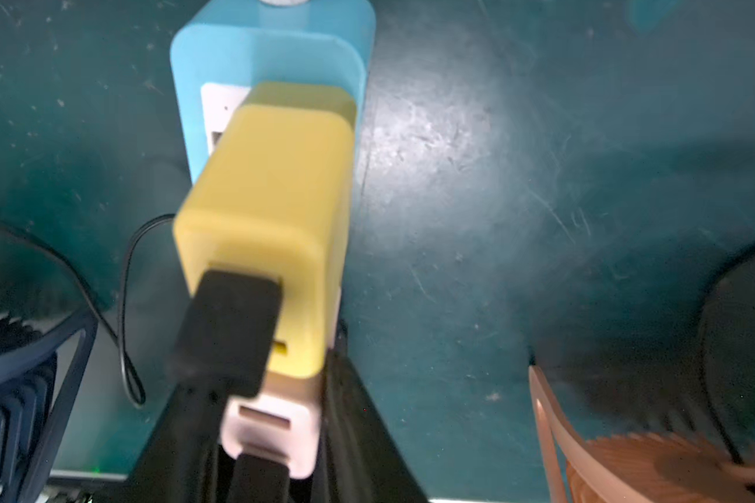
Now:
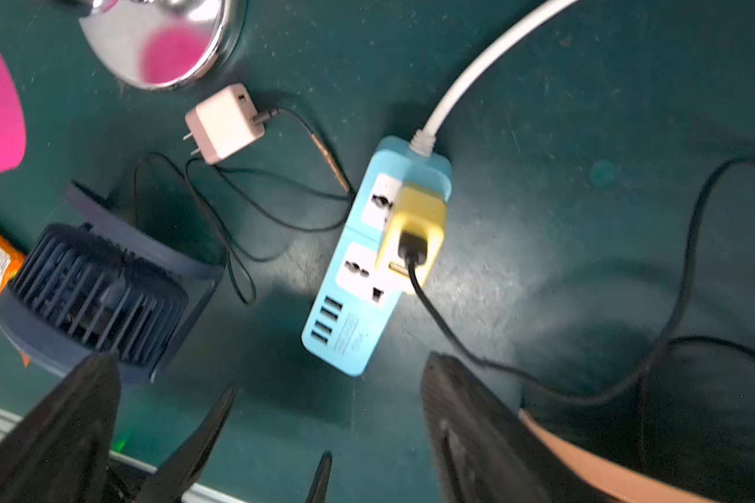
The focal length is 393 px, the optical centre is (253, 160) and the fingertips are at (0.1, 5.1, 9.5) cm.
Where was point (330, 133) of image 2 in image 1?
[128, 52]
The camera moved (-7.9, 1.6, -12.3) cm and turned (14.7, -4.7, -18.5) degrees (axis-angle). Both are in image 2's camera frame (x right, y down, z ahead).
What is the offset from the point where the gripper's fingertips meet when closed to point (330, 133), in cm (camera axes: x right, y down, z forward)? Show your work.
In image 1: (128, 52)
Lens distortion: small
Without the rotation = (128, 52) rotated by (-14.7, 4.7, 18.5) degrees = (189, 128)
Parallax in x = 189 - 330 = -141 px
Pixels from centre = 189 - 253 = -64 px
Depth = (focal length · move right - pixels from centre · move ahead) / parallax = (393 · (-7.9) - (-64) · (-12.3)) / (-141) = (-3104.7 - 787.2) / (-141) = -3891.9 / (-141) = 27.6 cm
Right of the camera = (x - centre x) · depth / focal length = (330 - 253) · 27.6 / 393 = 5.4 cm
Down from the camera = (y - centre y) · depth / focal length = (133 - 160) · 27.6 / 393 = -1.9 cm
From the fingertips = (right, down, depth) - fingertips = (5.4, -1.9, 27.6) - (0.1, 5.1, 9.5) = (5.3, -7.0, 18.1) cm
Between the fingers? no
